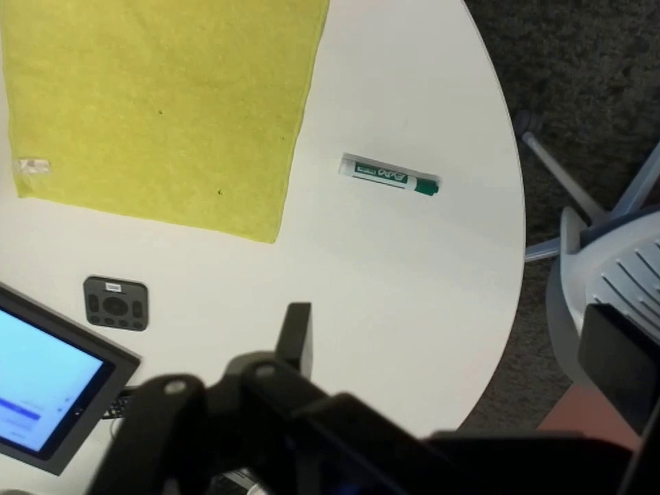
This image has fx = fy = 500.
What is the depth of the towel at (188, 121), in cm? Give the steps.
Real span ≈ 32.7 cm
Edges: (9, 121), (302, 121)
Apparent span = 302 - 9 = 293 px
Depth = focal length * real span / apparent span = 500 * 32.7 / 293 = 55.8 cm
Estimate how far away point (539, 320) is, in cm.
163.3
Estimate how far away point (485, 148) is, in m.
0.579
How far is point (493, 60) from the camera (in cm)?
120.2
